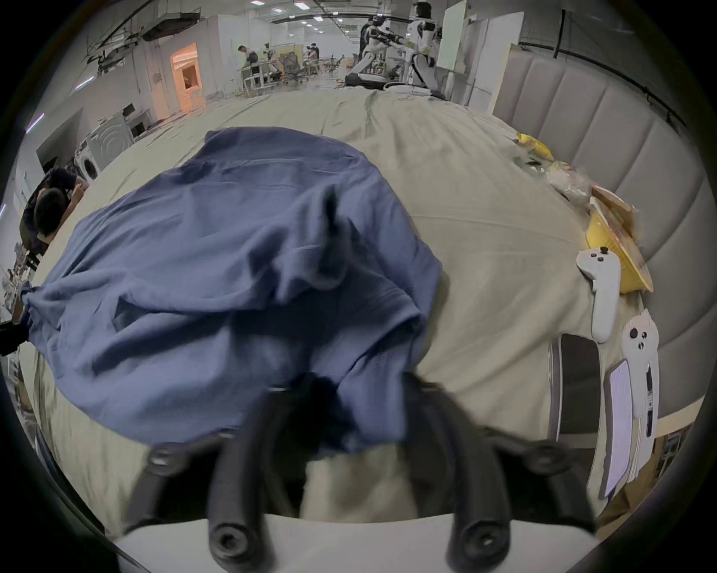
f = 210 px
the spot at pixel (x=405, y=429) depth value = 85 mm
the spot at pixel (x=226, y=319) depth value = 109 mm
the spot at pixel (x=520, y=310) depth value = 130 mm
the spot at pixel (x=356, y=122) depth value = 293 mm
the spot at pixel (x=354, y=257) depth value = 122 mm
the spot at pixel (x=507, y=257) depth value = 156 mm
